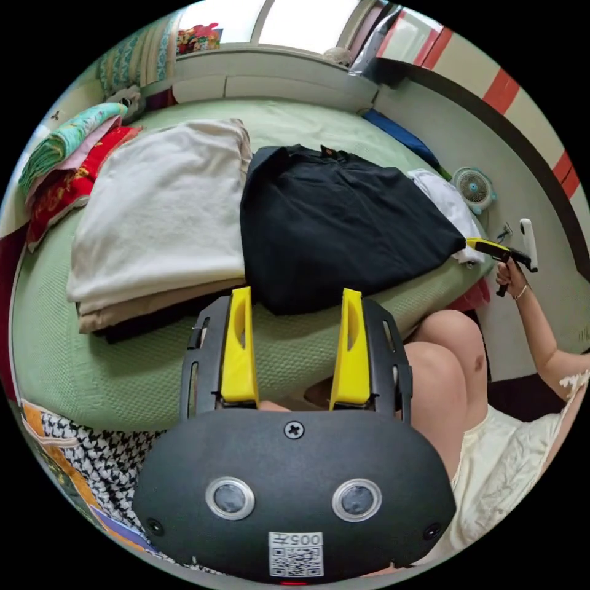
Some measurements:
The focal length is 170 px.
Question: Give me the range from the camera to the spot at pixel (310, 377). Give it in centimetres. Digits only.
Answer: 24.3

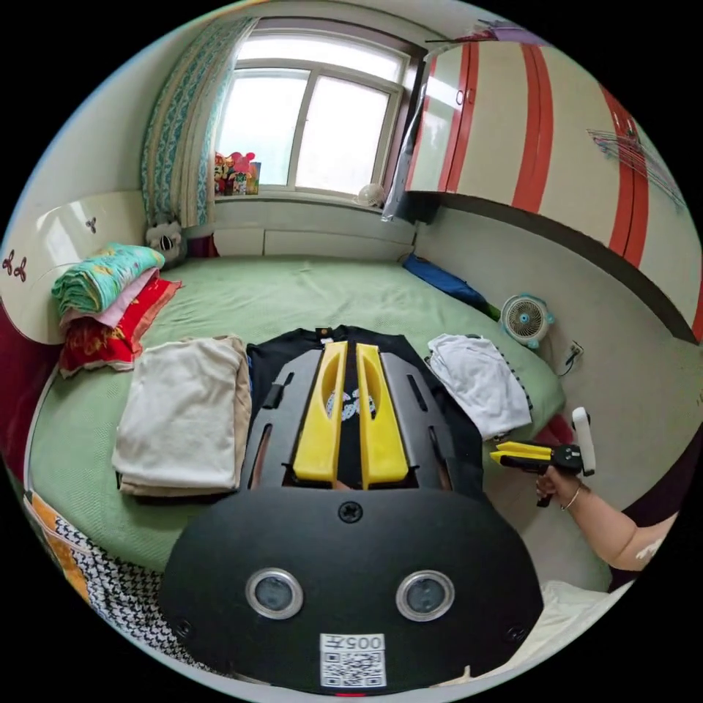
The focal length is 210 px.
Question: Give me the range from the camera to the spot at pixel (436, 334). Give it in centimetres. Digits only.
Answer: 83.2

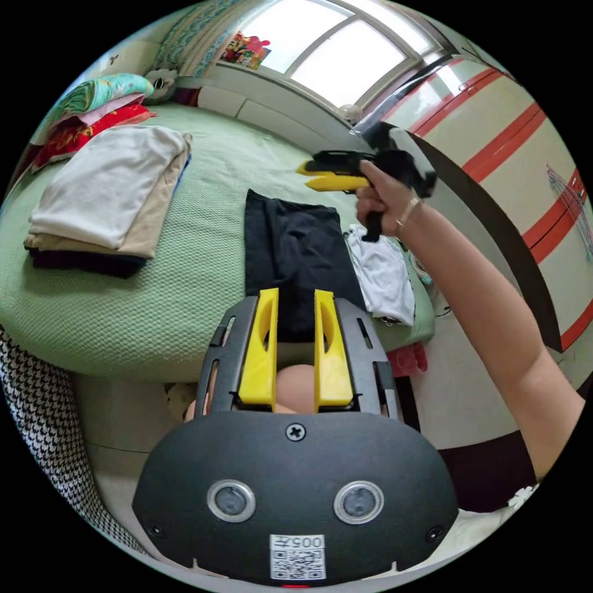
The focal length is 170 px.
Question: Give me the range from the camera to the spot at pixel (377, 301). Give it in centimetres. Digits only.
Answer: 46.3

